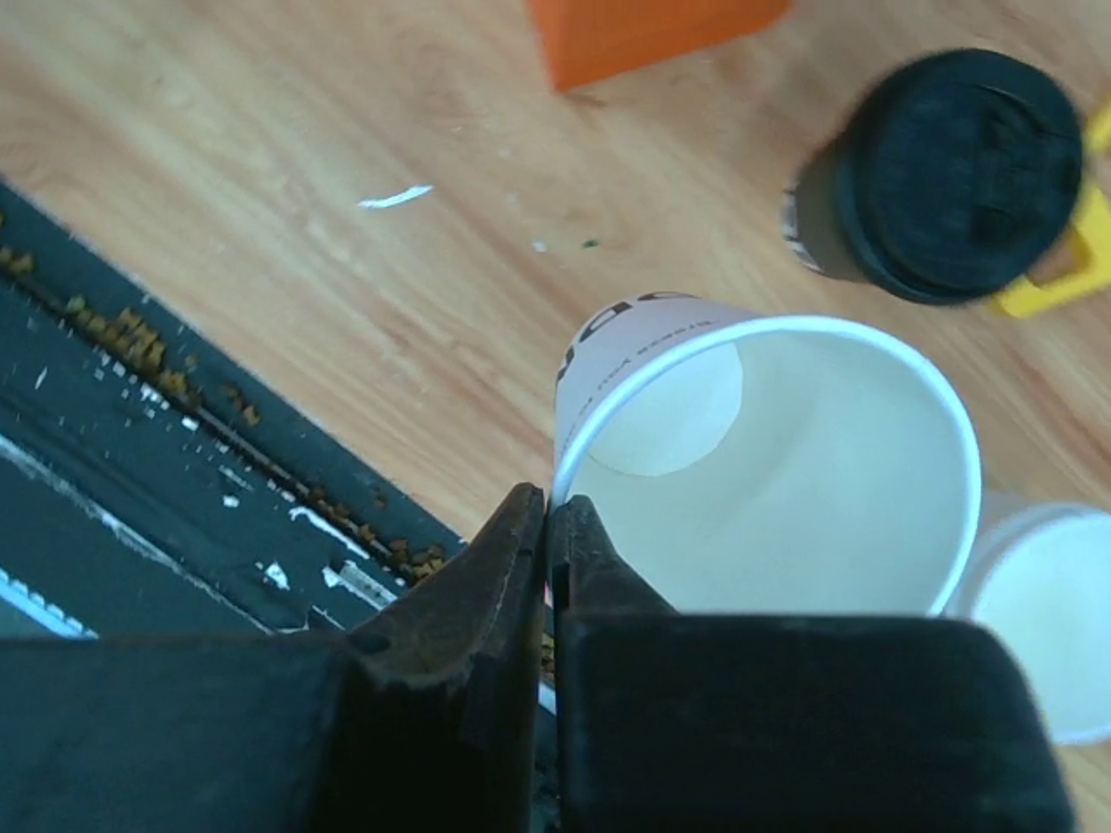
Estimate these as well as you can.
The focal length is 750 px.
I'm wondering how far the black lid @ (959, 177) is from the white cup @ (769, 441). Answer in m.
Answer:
approx. 0.132 m
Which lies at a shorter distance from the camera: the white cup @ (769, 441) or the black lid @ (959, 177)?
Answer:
the white cup
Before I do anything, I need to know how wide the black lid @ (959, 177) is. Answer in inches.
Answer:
approx. 3.3 in
